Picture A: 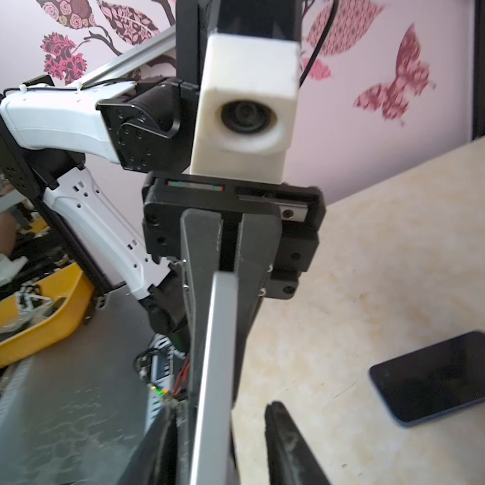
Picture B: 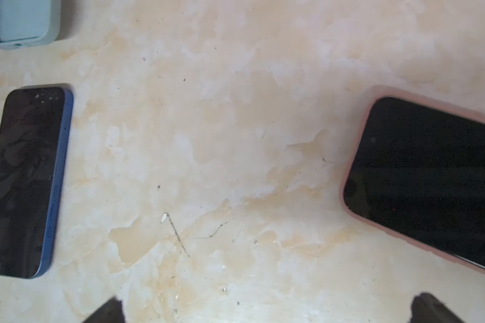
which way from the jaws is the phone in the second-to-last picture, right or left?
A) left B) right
B
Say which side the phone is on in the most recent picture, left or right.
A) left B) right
A
